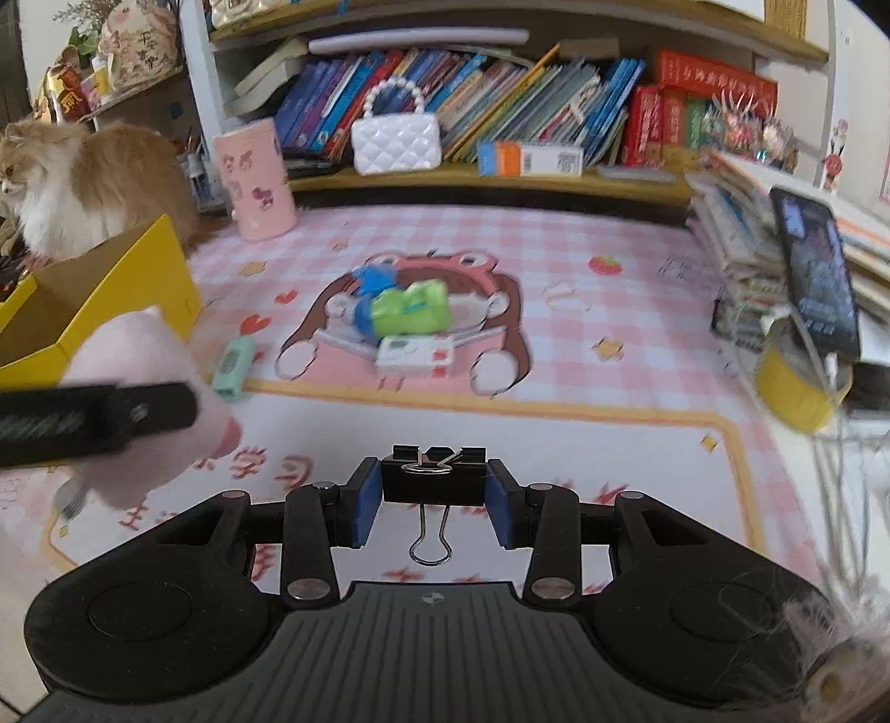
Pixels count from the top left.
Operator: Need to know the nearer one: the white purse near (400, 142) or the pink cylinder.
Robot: The pink cylinder is closest.
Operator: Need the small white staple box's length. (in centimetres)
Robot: About 5.7 cm, I think.
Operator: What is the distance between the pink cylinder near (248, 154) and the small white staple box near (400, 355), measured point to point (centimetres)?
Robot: approx 36.6 cm
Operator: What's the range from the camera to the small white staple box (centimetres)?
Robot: It's about 30.8 cm away.
